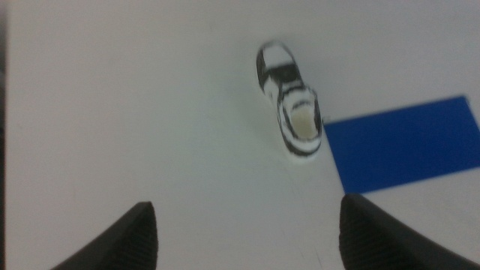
Question: The shoe located at (292, 97), relative to the gripper: left side or right side?
Answer: right

Question: How far ahead of your fingertips is the shoe located at (292, 97), counting only the way the gripper faces?
Answer: 10.3 in

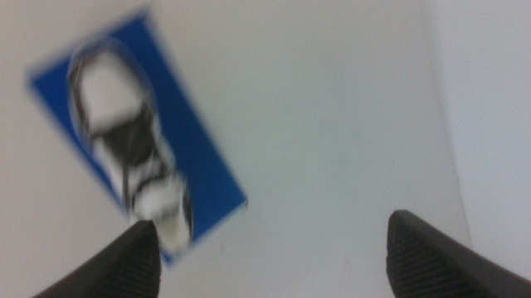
Question: The shoe located at (113, 107), relative to the gripper: left side or right side?
Answer: left

Question: How far ahead of your fingertips is the shoe located at (113, 107), counting only the way the gripper faces?
Answer: 6.1 in

